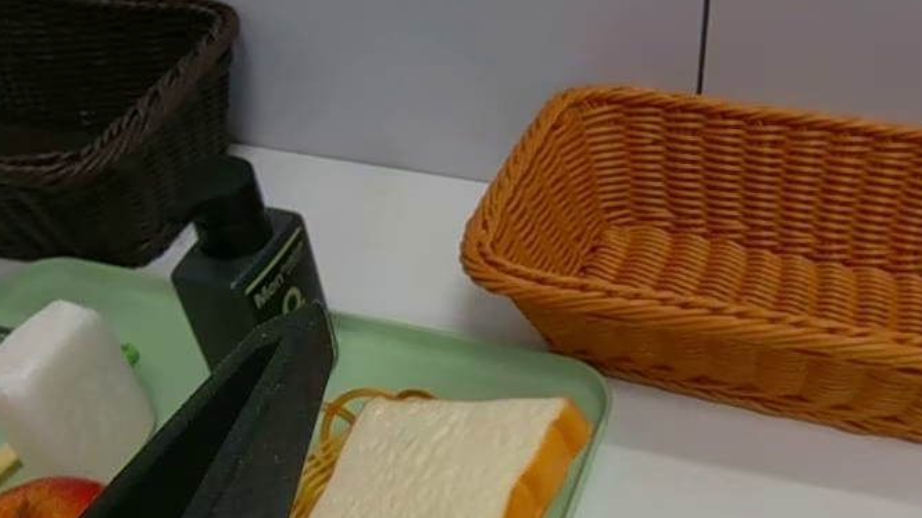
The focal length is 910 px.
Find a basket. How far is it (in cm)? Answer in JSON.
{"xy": [786, 263], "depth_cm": 55.6}
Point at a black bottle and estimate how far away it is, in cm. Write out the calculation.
Location: (243, 277)
Opposite edges: (175, 287), (296, 213)
Apparent size = sqrt((296 - 175)^2 + (287 - 213)^2) = 142 px
Real size ≈ 6.4 cm
Distance = focal length * real size / apparent size = 910 * 6.4 / 142 = 41.0 cm
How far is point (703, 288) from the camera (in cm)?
53.7
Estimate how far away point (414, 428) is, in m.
0.367
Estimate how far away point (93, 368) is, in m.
0.407
